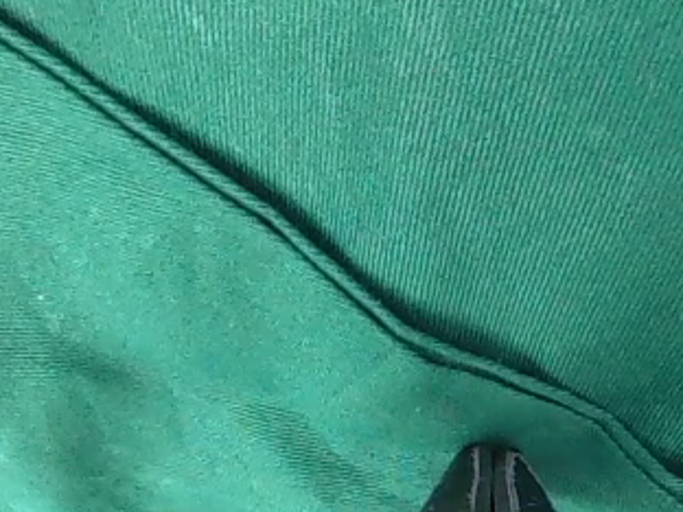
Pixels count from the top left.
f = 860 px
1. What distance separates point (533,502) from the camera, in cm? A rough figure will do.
11 cm.
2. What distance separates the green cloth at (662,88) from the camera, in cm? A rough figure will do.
9 cm.
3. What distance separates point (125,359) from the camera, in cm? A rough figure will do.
14 cm.
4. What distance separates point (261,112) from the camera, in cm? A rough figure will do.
11 cm.
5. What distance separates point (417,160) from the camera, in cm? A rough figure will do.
11 cm.
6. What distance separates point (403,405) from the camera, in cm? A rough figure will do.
13 cm.
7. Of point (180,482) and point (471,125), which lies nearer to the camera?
Point (471,125).
